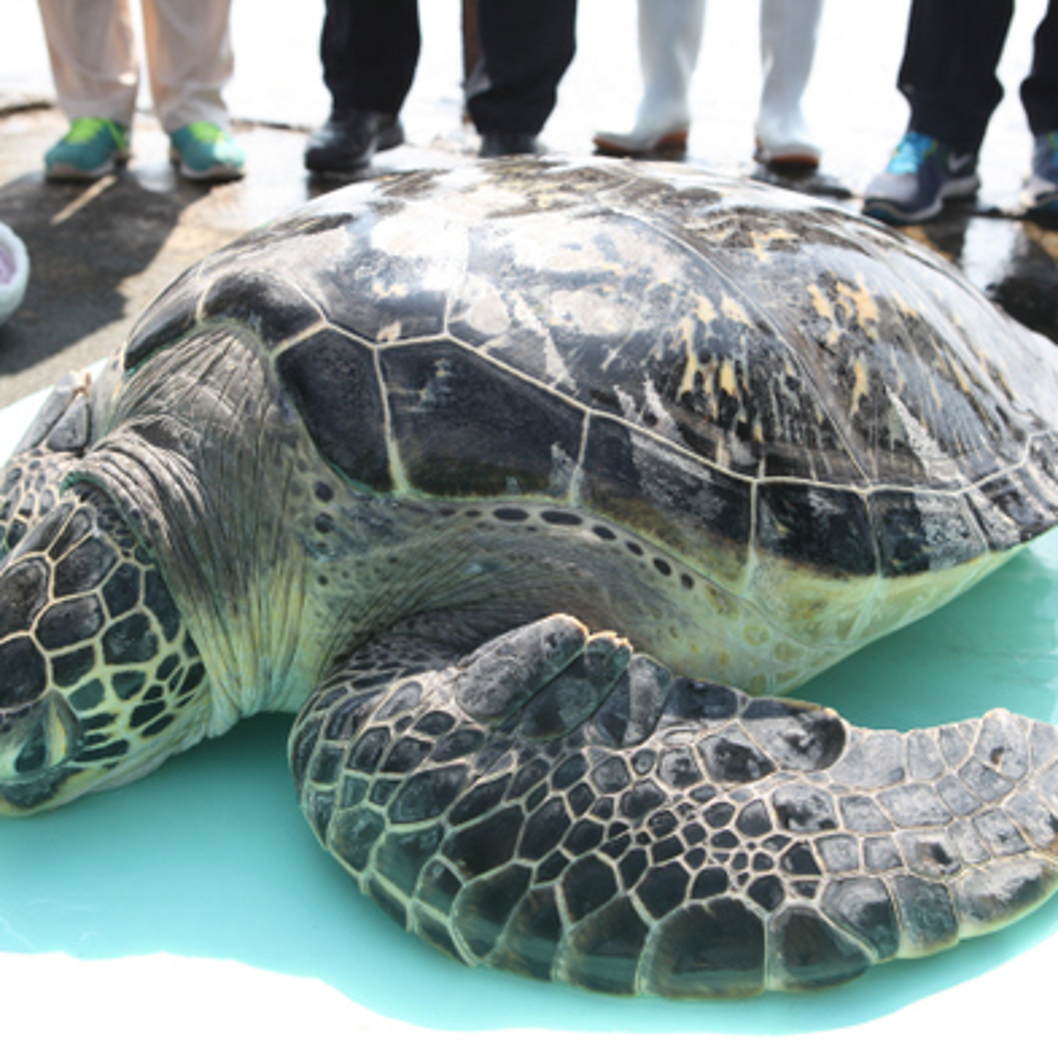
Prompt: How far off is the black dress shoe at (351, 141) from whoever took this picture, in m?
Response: The depth is 2.450 m.

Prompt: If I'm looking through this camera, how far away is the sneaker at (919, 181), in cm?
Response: It's about 219.9 cm away.

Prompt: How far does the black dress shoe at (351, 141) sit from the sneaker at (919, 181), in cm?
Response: My estimate is 96.9 cm.

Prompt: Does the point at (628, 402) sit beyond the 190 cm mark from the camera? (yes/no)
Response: no

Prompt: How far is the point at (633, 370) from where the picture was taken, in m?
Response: 0.921 m from the camera.

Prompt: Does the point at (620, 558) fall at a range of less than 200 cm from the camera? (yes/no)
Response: yes

